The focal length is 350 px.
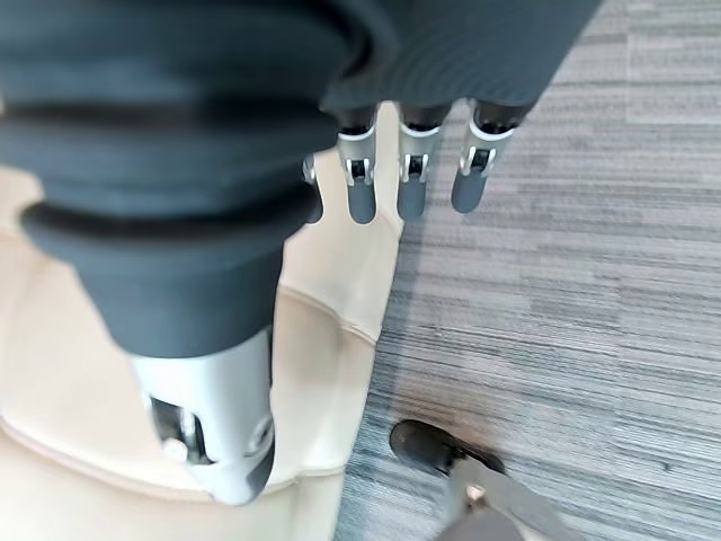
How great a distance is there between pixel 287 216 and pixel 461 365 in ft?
1.999

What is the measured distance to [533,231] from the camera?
2.097 ft

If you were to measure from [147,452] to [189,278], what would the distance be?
331 millimetres

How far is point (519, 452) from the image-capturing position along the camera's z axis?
55.1cm

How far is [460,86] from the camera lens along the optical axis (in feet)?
0.236

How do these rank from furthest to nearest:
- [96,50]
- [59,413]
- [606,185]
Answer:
[606,185] > [59,413] > [96,50]

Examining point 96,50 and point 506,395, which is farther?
point 506,395

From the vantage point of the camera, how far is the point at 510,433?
0.562m

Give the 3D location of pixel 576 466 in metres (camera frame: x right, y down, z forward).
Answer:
(0.344, 0.263, 0.525)

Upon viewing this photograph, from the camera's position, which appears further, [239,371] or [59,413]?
[59,413]

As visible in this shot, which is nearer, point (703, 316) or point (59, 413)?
point (59, 413)

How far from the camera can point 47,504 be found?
32.3cm

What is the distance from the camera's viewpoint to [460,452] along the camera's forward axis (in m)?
0.553

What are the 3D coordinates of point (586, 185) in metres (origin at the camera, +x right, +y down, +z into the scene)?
(0.433, -0.183, 0.634)

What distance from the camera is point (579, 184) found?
63.8 centimetres

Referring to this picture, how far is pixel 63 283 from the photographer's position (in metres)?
0.399

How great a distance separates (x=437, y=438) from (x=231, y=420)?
22.24 inches

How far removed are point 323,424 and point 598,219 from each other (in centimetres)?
57.4

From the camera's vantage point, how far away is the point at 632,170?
61.8 centimetres

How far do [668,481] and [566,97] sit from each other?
0.674 metres

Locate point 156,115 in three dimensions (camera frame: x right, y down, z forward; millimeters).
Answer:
(-22, -20, 42)

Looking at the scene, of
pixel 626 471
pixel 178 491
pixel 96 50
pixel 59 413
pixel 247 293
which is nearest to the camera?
pixel 96 50

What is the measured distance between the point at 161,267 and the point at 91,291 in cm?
1.4
